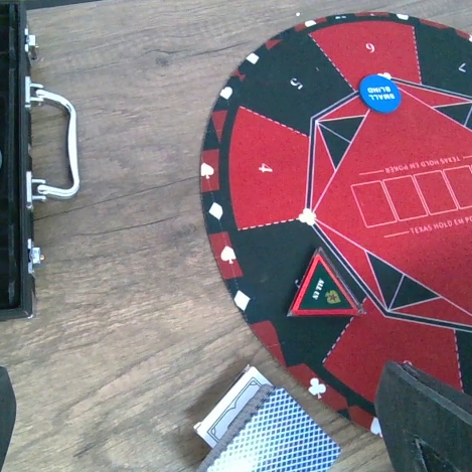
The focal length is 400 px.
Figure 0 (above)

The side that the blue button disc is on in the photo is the right.
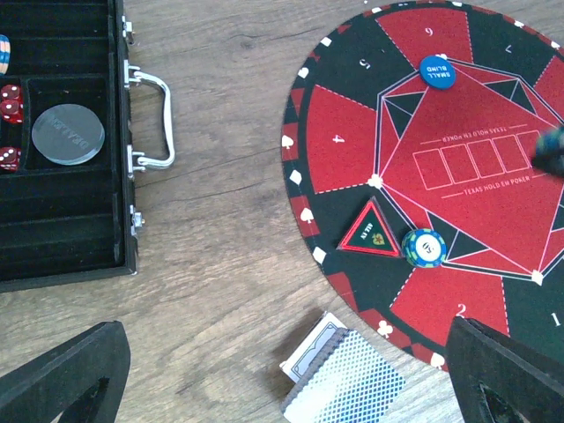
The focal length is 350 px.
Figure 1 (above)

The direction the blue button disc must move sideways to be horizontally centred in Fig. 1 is left.
